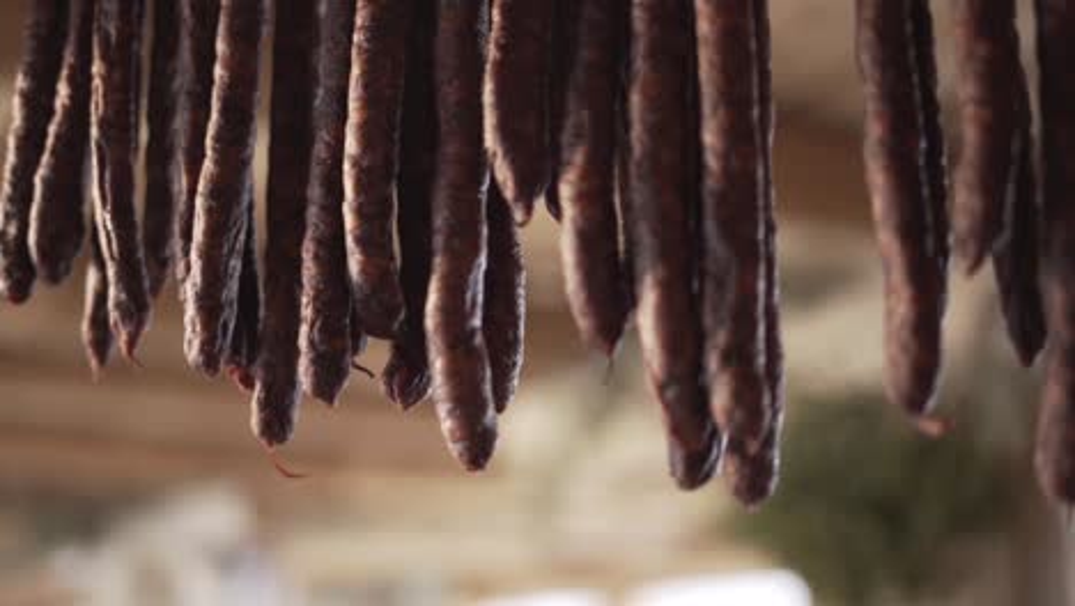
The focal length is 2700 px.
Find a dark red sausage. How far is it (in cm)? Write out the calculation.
Position in the image: (1021, 260)
Opposite edges: (1025, 366), (1027, 113)
Apparent span = sqrt((1027 - 1025)^2 + (366 - 113)^2) = 253 px
Physical span ≈ 11.5 cm
Distance from the camera = focal length * physical span / apparent span = 2700 * 11.5 / 253 = 122.7 cm
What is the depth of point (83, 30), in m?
1.543
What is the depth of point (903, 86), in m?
1.252
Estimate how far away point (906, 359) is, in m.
1.193
